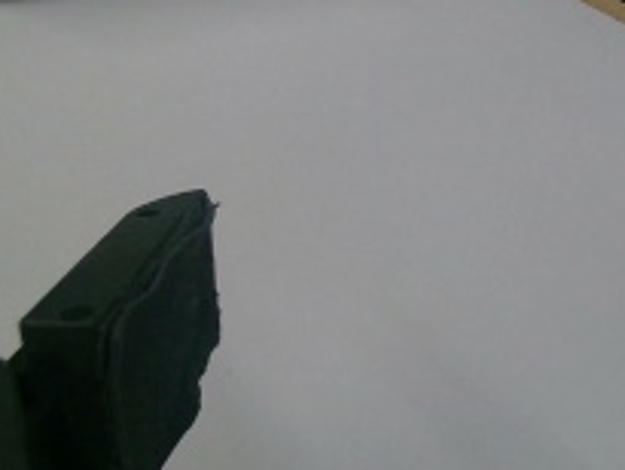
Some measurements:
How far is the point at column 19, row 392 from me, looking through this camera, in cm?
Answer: 7
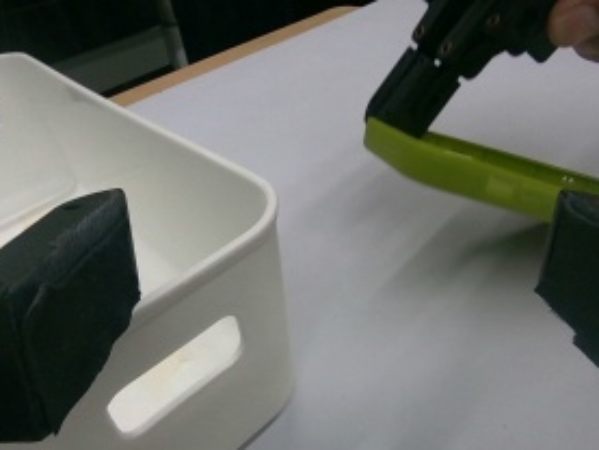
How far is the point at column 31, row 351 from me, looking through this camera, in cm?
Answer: 6
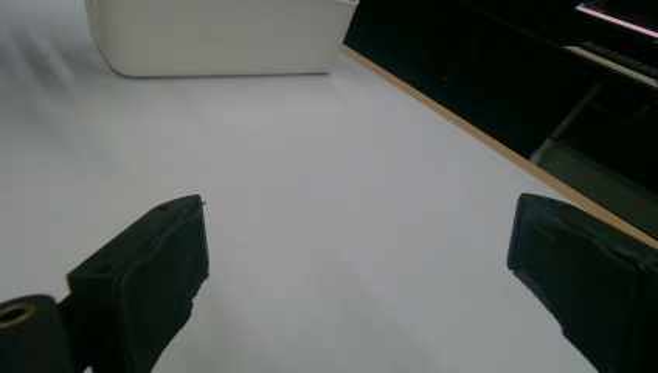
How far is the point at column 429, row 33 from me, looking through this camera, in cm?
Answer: 147
